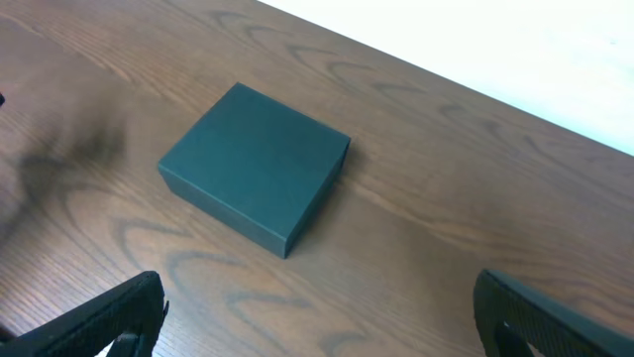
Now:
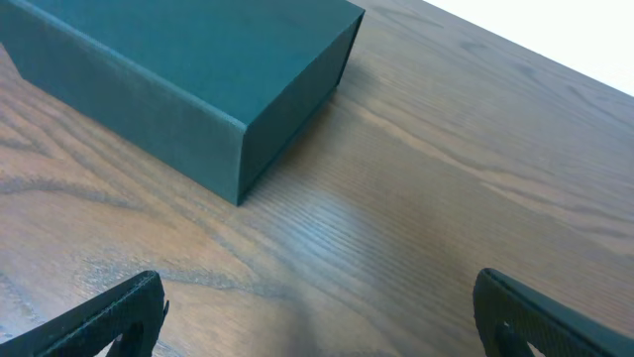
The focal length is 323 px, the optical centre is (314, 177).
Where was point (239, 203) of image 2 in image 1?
[285, 257]
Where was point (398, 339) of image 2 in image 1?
[364, 327]
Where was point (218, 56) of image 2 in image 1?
[271, 199]
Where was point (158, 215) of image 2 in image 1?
[247, 267]
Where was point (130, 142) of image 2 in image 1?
[228, 226]
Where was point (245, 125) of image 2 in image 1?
[286, 238]
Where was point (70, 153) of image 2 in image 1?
[202, 235]
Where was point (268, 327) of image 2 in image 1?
[302, 321]
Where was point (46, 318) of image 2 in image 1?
[210, 317]
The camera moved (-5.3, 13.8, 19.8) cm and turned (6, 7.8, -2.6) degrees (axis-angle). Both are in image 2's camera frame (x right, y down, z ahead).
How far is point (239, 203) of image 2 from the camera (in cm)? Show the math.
In image 1: (285, 257)
Lens distortion: small
Corrected for the turn = (285, 257) rotated by (-6, -7.8, 2.6) degrees = (233, 294)
Parallax in y = 294 - 203 = 91 px
Pixels from centre = 294 - 177 = 117 px
Depth = (focal length * move down - pixels from centre * move ahead) / parallax = (323 * 13.8 - 117 * 19.8) / 91 = (4457.4 - 2316.6) / 91 = 2140.8 / 91 = 23.5 cm
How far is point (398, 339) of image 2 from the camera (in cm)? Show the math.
In image 1: (364, 327)
Lens distortion: small
Corrected for the turn = (364, 327) rotated by (-6, -7.8, 2.6) degrees = (313, 370)
Parallax in x = 313 - 398 = -85 px
Pixels from centre = 313 - 314 = -1 px
Depth = (focal length * move right - pixels from centre * move ahead) / parallax = (323 * (-5.3) - (-1) * 19.8) / (-85) = (-1711.9 - (-19.8)) / (-85) = -1692.1 / (-85) = 19.9 cm
